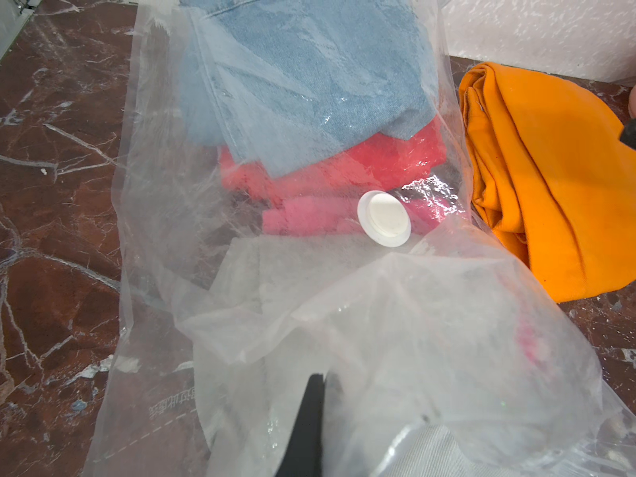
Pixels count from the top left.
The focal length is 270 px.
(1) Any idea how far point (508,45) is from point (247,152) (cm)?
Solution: 53.6
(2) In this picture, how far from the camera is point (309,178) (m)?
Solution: 0.287
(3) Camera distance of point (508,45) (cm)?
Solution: 48.2
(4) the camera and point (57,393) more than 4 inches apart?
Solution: yep
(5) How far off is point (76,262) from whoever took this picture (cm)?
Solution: 26.2
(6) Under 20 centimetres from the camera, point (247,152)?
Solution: nope
